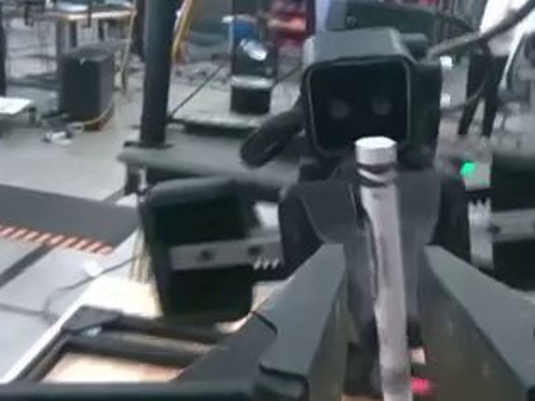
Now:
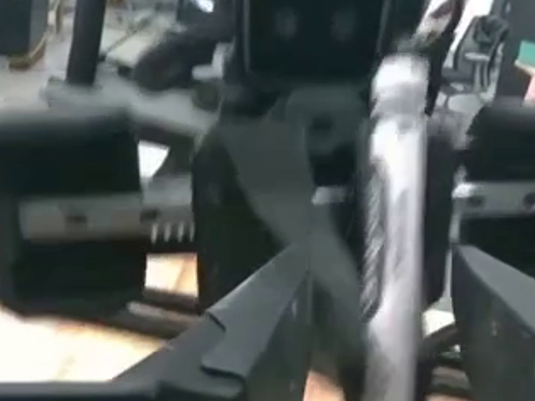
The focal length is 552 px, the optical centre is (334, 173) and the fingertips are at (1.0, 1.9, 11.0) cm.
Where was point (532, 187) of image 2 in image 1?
out of view
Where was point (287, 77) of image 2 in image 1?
[343, 146]
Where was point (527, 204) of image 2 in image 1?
out of view
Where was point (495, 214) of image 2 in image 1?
[513, 238]
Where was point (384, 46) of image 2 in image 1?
[413, 114]
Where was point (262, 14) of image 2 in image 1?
[321, 106]
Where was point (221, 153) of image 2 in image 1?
[298, 203]
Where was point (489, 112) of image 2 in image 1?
[497, 156]
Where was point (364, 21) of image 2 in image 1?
[395, 99]
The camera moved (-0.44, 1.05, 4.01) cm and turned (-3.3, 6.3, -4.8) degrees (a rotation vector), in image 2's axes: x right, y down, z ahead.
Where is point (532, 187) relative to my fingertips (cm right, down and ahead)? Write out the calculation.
Same point in image 1: out of view, so can't triangulate
Depth ≈ 18.2 cm
Right of the camera = (x − centre x) × depth ÷ focal length = (532 − 334) × 18.2 ÷ 552 = 6.5 cm
Down from the camera = (y − centre y) × depth ÷ focal length = (187 − 173) × 18.2 ÷ 552 = 0.5 cm
From the fingertips = (right, down, depth) − fingertips = (6.5, 0.5, 18.2) − (1.0, 1.9, 11.0) = (5.5, -1.4, 7.2) cm
Between the fingers? no
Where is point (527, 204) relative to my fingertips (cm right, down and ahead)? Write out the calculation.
Same point in image 1: out of view, so can't triangulate
Depth ≈ 18.5 cm
Right of the camera = (x − centre x) × depth ÷ focal length = (527 − 334) × 18.5 ÷ 552 = 6.5 cm
Down from the camera = (y − centre y) × depth ÷ focal length = (204 − 173) × 18.5 ÷ 552 = 1.0 cm
From the fingertips = (right, down, depth) − fingertips = (6.5, 1.0, 18.5) − (1.0, 1.9, 11.0) = (5.5, -0.9, 7.5) cm
Between the fingers? no
